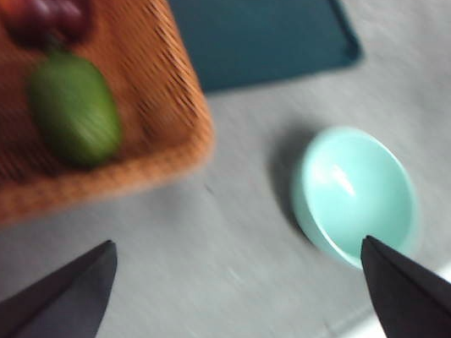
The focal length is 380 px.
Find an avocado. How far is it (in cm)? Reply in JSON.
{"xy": [76, 107], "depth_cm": 24.6}
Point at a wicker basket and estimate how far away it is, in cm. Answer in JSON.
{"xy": [167, 80], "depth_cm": 29.9}
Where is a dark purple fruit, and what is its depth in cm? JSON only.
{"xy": [44, 8], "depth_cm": 26.1}
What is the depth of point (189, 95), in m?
0.286
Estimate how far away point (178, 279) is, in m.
0.303
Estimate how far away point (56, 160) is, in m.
0.286
